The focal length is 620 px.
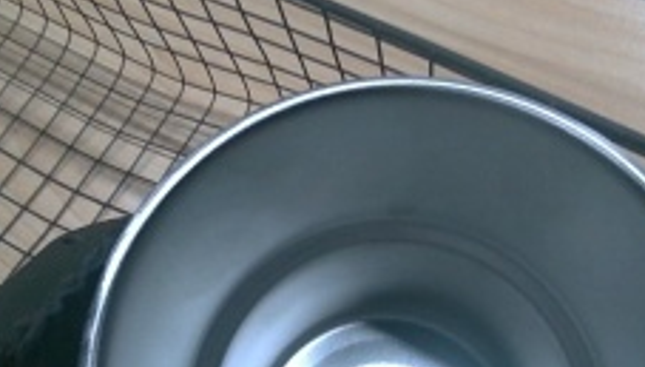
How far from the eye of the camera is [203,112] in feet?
0.719

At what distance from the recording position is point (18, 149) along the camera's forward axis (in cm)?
22.0

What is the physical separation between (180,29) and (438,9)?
98mm

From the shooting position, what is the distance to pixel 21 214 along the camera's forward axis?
208mm

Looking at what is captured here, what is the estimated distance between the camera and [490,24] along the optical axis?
0.747 feet

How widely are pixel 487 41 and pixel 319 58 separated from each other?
61mm

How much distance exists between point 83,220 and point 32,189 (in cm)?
2.4

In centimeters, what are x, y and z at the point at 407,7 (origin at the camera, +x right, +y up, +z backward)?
(3.2, 6.6, -23.5)

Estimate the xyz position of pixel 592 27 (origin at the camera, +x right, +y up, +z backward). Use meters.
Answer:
(0.097, 0.056, -0.224)

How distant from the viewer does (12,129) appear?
0.735 ft

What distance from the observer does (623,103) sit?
0.207 metres

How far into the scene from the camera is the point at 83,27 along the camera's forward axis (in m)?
0.243

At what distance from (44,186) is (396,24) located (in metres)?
0.138

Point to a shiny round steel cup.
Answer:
[413,331]

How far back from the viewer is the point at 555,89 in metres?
0.212
